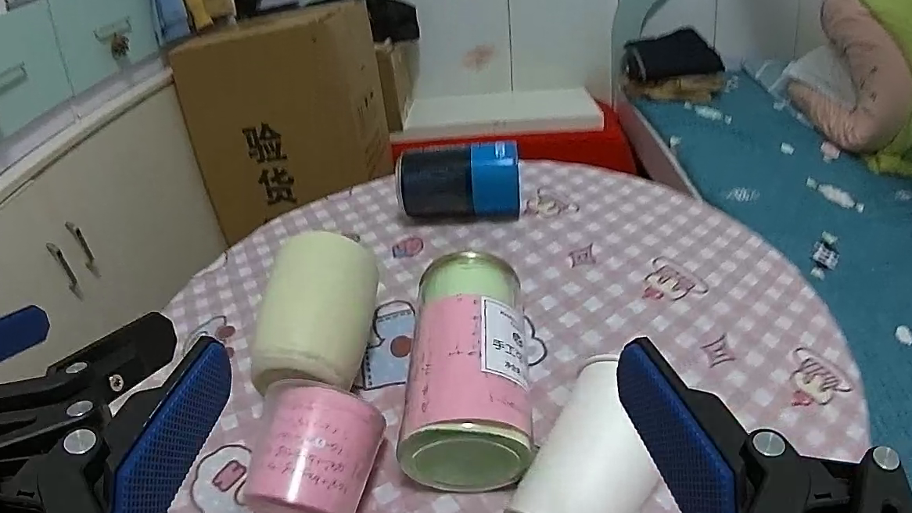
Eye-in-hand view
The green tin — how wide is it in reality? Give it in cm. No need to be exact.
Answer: 6cm
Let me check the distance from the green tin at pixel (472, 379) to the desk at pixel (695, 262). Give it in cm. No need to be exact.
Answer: 25cm
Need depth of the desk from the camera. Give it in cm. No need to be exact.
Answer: 35cm
